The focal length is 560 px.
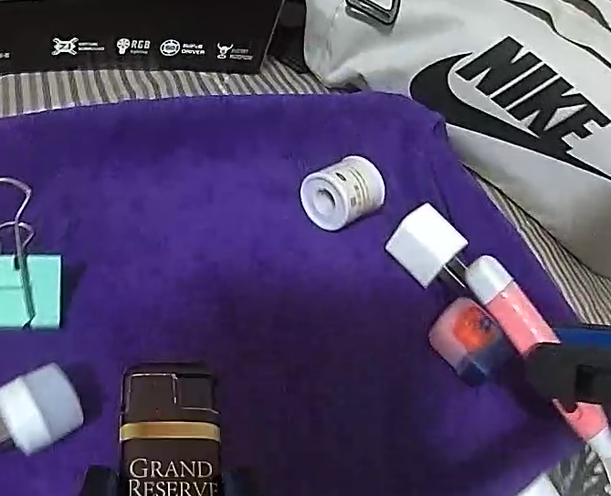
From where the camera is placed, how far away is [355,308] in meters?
0.248

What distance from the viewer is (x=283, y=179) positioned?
286 millimetres

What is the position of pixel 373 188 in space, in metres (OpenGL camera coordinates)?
(0.033, 0.029, -0.272)

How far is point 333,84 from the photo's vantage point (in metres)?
0.372

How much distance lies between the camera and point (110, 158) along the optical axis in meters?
0.237

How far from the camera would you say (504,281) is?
0.198 m

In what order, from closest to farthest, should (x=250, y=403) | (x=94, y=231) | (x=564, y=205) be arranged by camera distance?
1. (x=250, y=403)
2. (x=94, y=231)
3. (x=564, y=205)

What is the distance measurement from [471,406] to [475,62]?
201mm

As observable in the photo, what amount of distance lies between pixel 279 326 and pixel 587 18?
28.3 centimetres

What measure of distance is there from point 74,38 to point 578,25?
12.05 inches

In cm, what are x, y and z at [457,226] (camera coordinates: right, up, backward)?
(8.3, 1.3, -29.8)

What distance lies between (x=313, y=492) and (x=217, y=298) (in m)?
0.086

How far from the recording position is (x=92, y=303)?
199 mm

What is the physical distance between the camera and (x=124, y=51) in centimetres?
30.8

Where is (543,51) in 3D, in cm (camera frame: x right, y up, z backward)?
(15.1, 12.3, -31.0)

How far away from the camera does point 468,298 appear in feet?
0.841

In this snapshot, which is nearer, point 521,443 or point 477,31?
point 521,443

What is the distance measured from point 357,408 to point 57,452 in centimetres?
11.5

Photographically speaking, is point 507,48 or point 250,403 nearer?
point 250,403

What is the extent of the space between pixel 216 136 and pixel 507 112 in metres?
0.183

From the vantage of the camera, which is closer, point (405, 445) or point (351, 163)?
point (405, 445)

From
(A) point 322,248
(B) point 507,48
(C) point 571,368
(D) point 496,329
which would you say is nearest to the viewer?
(C) point 571,368

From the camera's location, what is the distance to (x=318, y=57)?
14.57 inches
